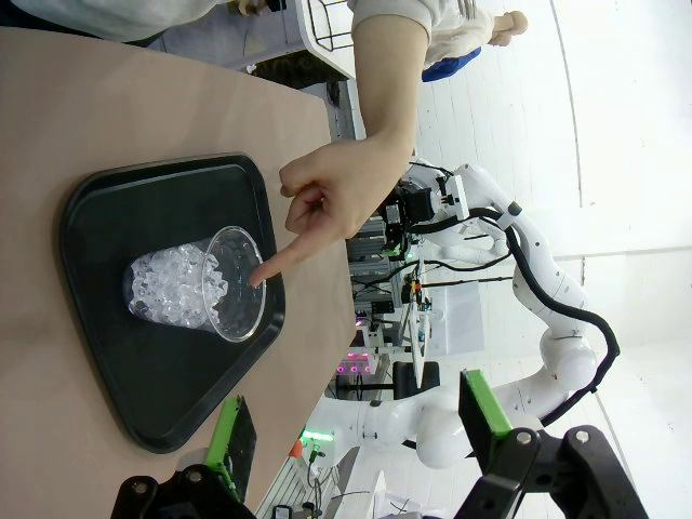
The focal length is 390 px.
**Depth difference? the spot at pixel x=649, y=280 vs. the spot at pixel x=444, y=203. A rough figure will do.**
~114 inches

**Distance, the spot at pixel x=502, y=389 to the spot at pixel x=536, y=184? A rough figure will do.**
~141 inches

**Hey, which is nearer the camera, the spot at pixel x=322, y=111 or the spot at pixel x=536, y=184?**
the spot at pixel x=322, y=111

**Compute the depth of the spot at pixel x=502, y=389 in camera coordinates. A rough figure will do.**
~32 inches

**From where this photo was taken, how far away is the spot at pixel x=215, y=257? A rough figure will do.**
~13 inches

